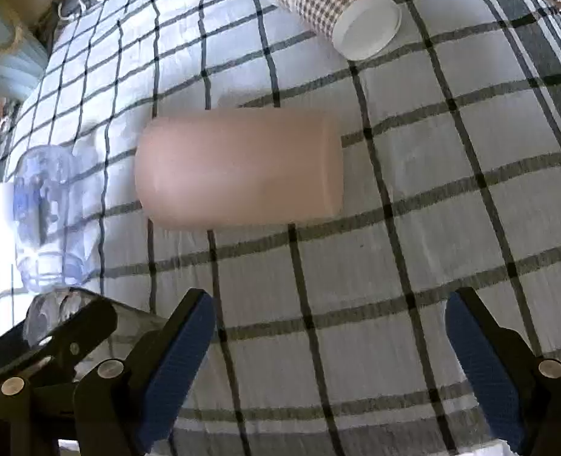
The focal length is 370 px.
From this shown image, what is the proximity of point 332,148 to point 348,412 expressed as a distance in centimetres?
14.1

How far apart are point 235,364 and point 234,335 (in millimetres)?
18

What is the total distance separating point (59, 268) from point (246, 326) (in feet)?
0.524

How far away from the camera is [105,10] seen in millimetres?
432

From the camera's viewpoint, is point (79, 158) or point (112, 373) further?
point (79, 158)

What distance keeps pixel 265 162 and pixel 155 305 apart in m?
0.143

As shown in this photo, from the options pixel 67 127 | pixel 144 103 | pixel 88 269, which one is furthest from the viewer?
pixel 67 127

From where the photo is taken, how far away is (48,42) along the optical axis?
47.0 centimetres

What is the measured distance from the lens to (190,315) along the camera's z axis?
0.100 metres

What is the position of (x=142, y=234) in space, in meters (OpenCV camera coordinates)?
(-0.107, 0.007, 0.276)

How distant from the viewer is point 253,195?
185mm

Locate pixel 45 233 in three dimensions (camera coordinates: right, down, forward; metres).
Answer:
(-0.188, 0.008, 0.254)

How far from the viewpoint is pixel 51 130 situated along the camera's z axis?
38.8 cm

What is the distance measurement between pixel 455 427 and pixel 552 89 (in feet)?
0.685

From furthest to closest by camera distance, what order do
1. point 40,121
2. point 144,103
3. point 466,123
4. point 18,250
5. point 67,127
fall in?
point 40,121, point 67,127, point 144,103, point 18,250, point 466,123

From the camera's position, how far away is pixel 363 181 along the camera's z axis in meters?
0.215

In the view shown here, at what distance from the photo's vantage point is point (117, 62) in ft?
1.193

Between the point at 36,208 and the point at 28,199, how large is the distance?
0.011 meters

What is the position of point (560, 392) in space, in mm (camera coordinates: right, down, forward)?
(58, 38, 58)

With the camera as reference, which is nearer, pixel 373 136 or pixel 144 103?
pixel 373 136

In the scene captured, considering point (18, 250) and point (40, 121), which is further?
point (40, 121)

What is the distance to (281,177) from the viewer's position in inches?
6.96

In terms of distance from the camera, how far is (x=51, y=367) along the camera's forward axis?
0.120 m
